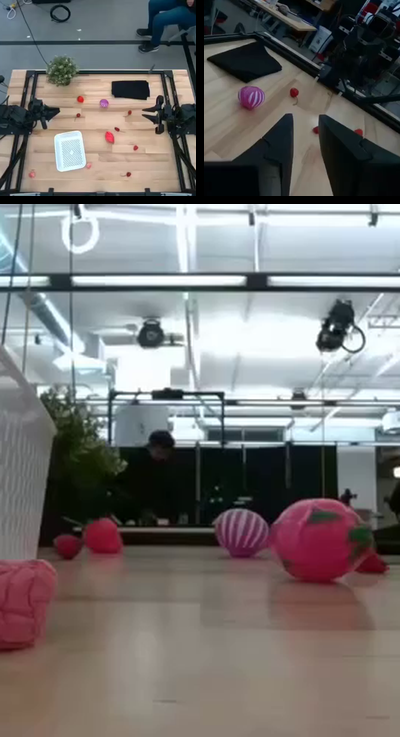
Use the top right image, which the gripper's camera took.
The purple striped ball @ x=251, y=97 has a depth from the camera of 37.9 cm.
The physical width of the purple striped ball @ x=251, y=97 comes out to 5.2 cm.
